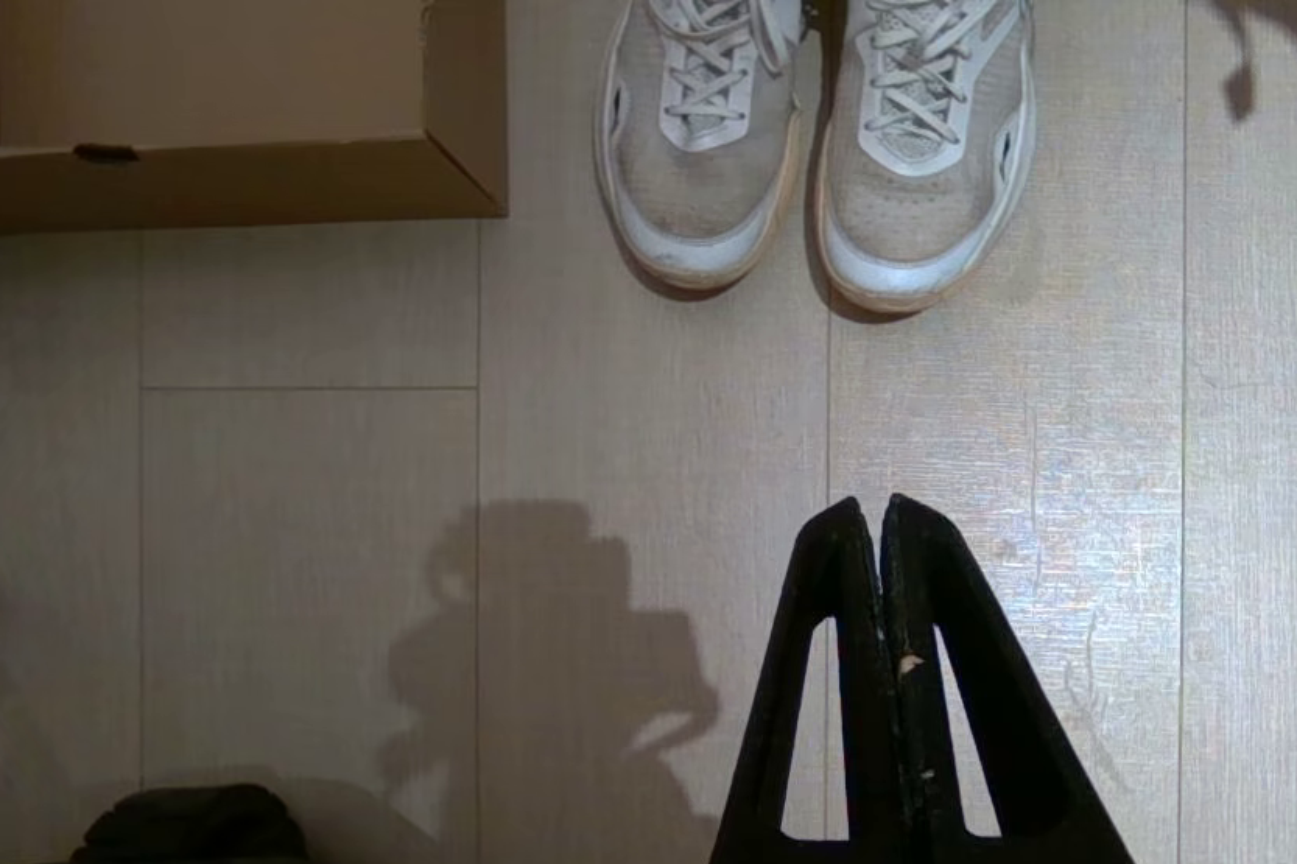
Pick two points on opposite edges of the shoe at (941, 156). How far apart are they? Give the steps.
Real size ≈ 11.3 cm
Edges: (822, 156), (1031, 156)
Size in pixels = 1031 - 822 = 209 px
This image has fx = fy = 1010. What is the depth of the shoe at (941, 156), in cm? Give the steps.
Distance from the camera = focal length * real size / size in pixels = 1010 * 11.3 / 209 = 54.6 cm
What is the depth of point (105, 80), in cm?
58.7
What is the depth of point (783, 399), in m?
0.583
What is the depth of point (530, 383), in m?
0.587
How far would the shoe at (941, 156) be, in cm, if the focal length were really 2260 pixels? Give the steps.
Distance from the camera = focal length * real size / size in pixels = 2260 * 11.3 / 209 = 122.2 cm
